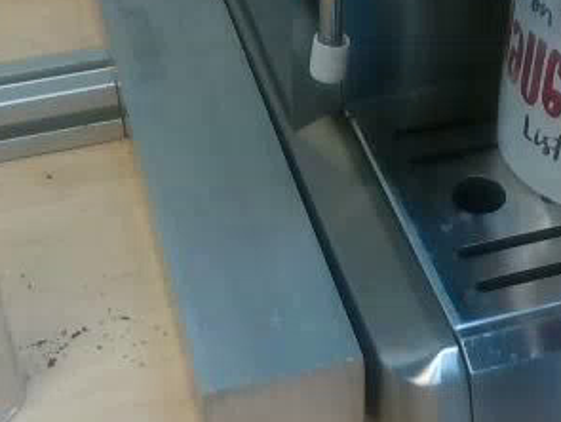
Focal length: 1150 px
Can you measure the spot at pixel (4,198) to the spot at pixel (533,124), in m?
0.223 metres
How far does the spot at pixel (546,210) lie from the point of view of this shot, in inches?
15.0 inches
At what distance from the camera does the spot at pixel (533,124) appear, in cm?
37.0 centimetres
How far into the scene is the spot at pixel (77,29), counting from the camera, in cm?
56.1 centimetres
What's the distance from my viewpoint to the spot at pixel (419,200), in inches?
15.2 inches
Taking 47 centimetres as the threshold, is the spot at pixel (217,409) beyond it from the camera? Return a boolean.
False
